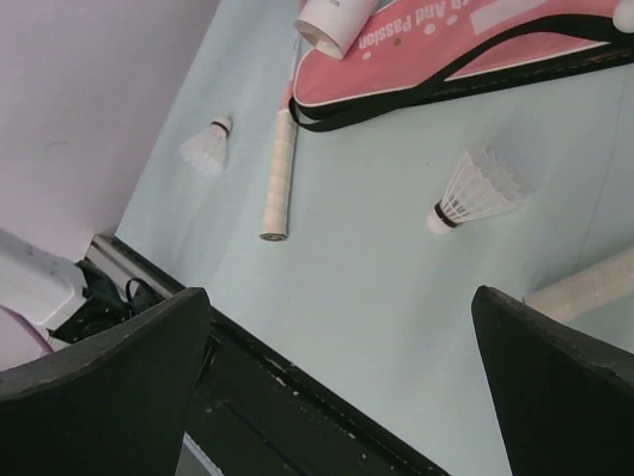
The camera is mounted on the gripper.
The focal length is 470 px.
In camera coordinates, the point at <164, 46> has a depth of 819 millimeters.
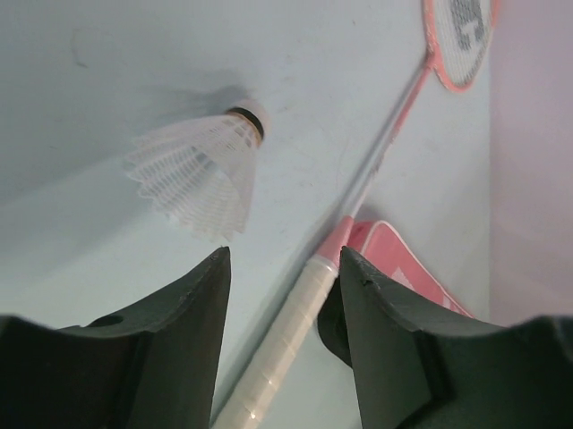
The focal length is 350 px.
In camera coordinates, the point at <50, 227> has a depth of 151 millimeters.
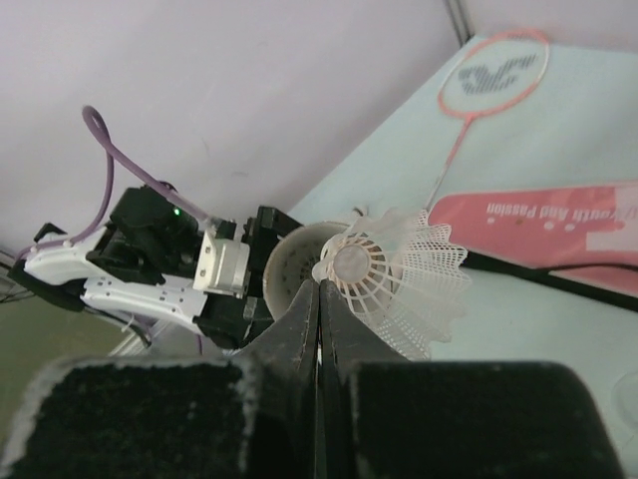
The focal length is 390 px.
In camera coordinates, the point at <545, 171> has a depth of 580 millimeters.
